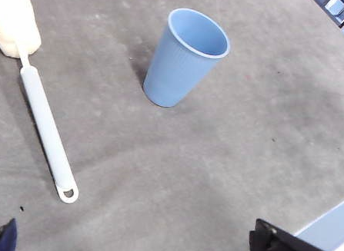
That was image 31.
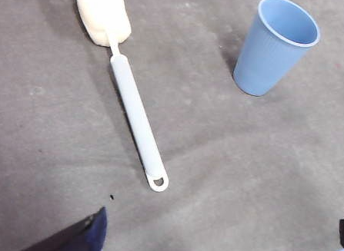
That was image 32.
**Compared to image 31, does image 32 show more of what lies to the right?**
No

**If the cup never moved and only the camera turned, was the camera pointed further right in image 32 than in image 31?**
No

